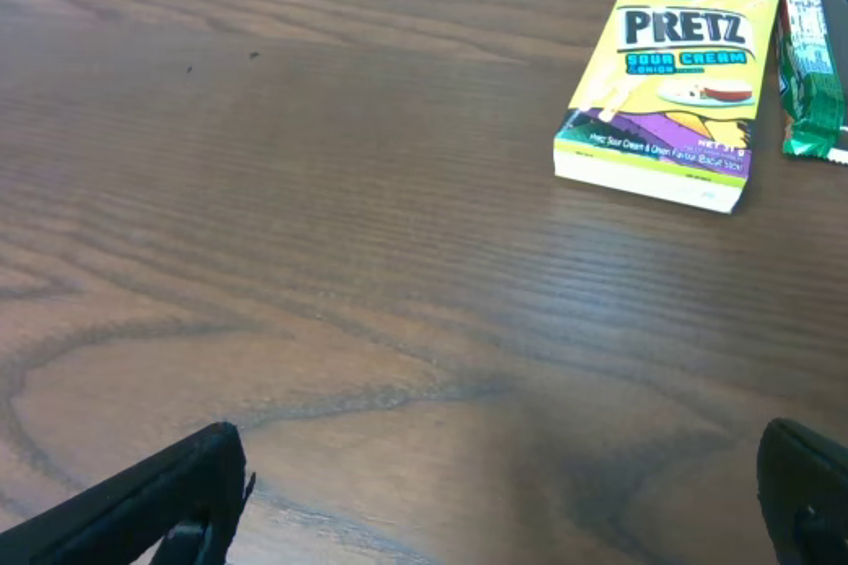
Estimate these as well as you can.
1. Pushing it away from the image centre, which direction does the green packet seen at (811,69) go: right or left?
right
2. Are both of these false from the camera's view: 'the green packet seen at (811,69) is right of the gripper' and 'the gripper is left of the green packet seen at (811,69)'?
no
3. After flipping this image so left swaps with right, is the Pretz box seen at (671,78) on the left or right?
left
